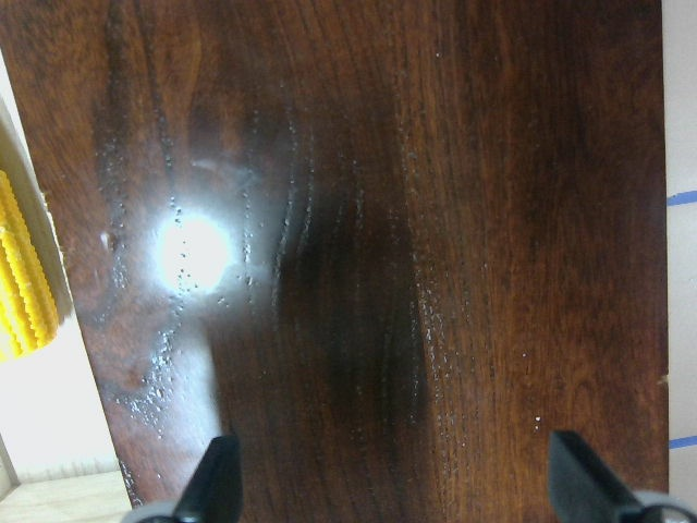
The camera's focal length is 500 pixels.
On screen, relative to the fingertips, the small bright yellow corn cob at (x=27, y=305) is higher.
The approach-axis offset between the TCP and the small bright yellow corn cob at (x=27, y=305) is 4.3 inches.
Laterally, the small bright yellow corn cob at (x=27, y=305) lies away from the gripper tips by 7.3 inches to the left.
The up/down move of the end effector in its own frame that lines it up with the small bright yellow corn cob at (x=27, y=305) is 0.9 inches up.
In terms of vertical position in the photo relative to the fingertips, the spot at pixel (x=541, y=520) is further down.
